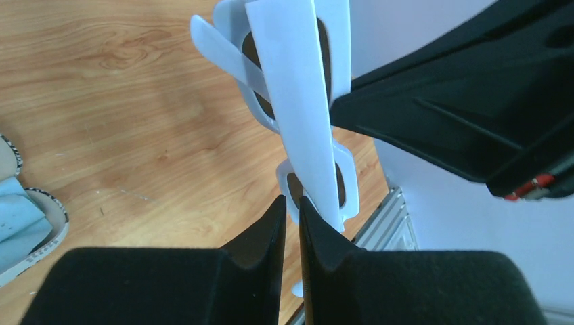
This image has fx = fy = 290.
> I'm checking: pixel (248,143) further than 20 centimeters from the camera? True or false?
true
> Where along the depth axis is pixel (157,47), counting from the camera?
29.9 centimeters
> Pixel (437,105) is less than 5.2 centimeters from camera, true? True or false?
false
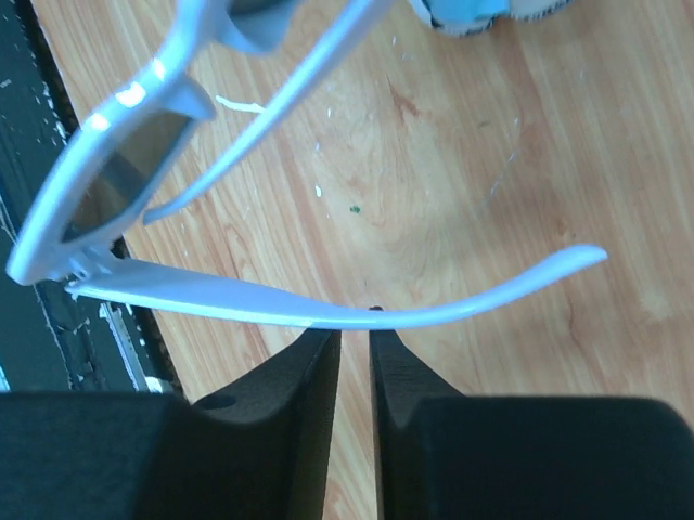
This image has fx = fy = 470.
> I'm checking: pixel (659,310) further than 47 centimeters from the camera? True or false?
false
> Where along the depth axis is pixel (646,74), counting from the camera?
23.4 centimeters
> Pixel (568,291) is less than 20 centimeters from camera, true? True or false?
false
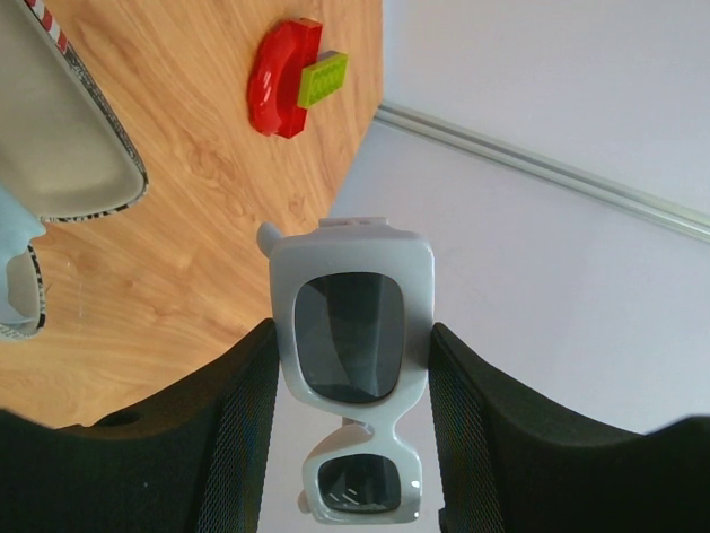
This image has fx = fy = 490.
> I'm checking: pixel (379,482) further than 7.6 centimeters from the camera? True or false?
true
> Where along the depth axis is pixel (125,67), counting from the camera?
25.2 centimeters
> Pixel (421,363) is less than 24 centimeters from camera, true? True or false?
true
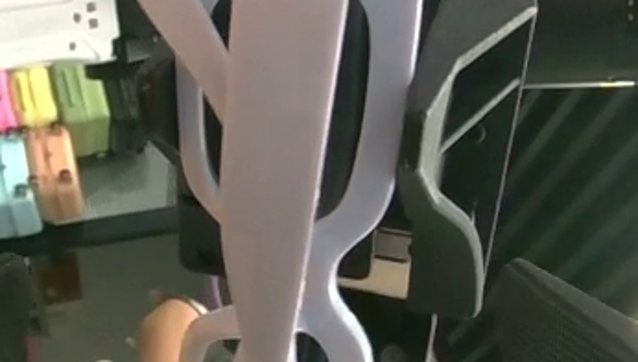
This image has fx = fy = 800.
> I'm checking: pixel (144,26) further than 40 centimeters from the camera? True or false?
true
> Where along the depth axis is pixel (35,231), counting from the camera?
416.5 centimeters
> Pixel (45,217) is less than 590 centimeters from camera, true? True or false?
true
